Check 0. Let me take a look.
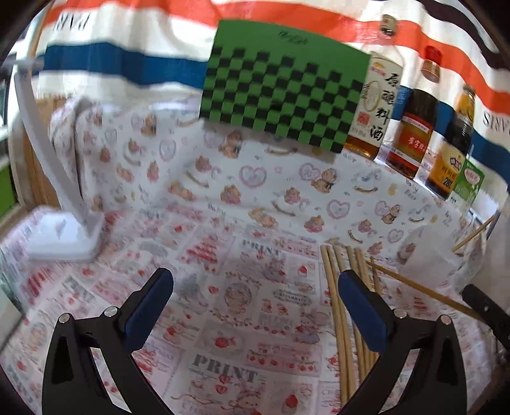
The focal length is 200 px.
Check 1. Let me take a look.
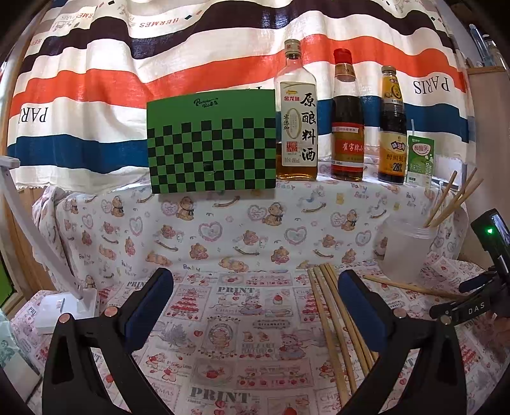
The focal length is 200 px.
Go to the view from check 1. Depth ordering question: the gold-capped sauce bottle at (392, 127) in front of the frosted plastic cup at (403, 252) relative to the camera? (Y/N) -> N
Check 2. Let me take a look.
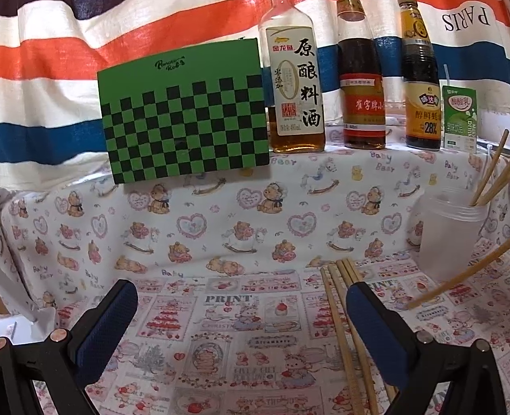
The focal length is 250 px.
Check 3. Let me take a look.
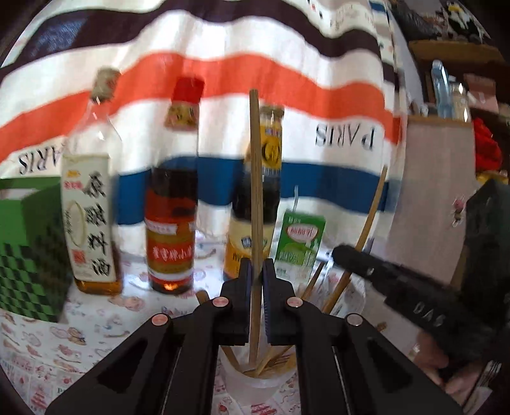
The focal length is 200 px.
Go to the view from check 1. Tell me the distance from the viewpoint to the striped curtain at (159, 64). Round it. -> 24 cm
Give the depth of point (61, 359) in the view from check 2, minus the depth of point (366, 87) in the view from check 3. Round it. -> -17 cm
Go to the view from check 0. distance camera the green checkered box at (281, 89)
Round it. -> 18 cm
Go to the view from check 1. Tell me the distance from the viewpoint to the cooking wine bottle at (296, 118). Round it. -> 27 cm
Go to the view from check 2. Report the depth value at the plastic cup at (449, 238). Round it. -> 22 cm
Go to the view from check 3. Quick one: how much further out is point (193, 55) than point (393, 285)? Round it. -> 10 cm
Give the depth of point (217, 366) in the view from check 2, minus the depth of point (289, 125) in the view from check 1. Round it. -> -10 cm
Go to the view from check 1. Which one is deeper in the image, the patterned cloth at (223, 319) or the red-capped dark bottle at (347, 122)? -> the red-capped dark bottle
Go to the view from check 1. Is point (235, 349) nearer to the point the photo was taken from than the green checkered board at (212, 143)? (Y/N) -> Y
